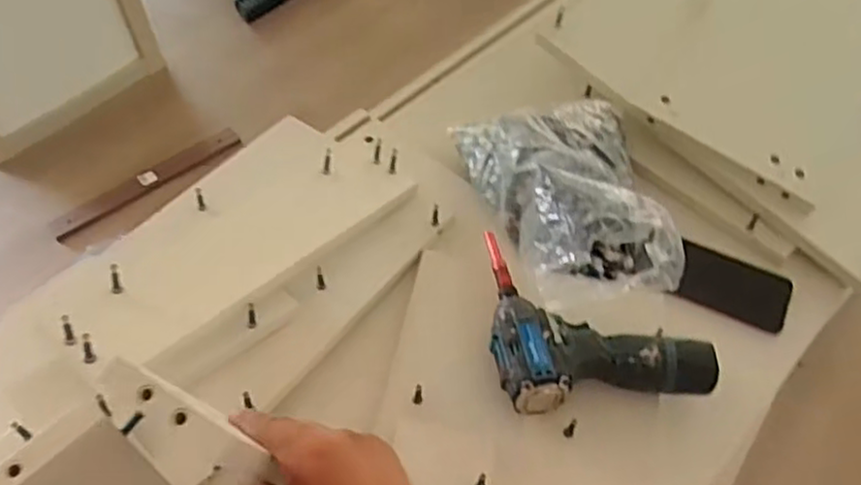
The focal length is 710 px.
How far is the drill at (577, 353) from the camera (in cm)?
69.0
